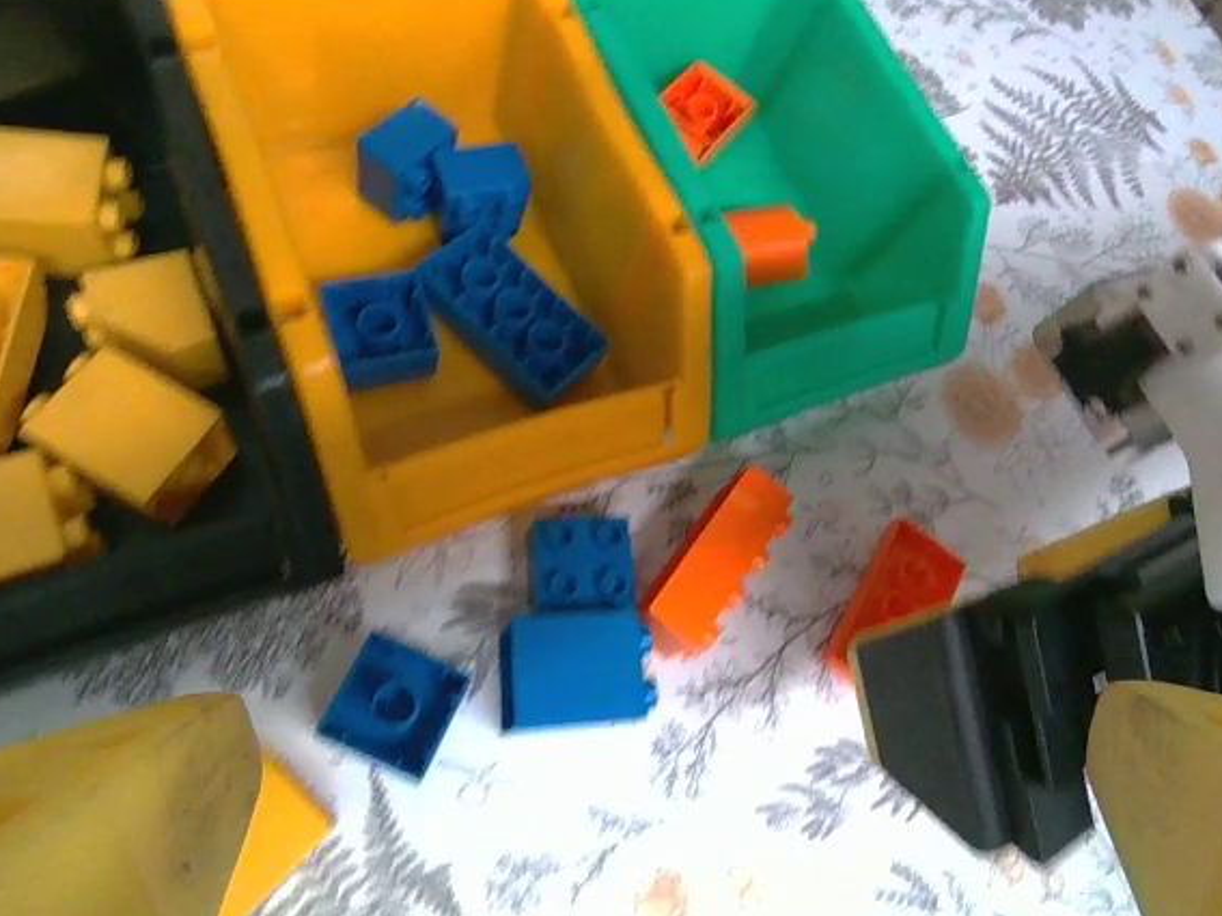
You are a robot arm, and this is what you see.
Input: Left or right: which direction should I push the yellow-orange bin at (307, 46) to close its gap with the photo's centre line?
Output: right
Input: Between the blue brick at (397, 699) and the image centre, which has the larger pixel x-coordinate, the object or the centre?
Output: the centre
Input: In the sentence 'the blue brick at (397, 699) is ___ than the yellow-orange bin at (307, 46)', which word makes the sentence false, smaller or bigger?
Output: bigger
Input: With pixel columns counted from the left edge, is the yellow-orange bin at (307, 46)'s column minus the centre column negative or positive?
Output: negative
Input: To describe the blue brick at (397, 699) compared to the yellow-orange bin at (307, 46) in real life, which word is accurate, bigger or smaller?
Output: smaller
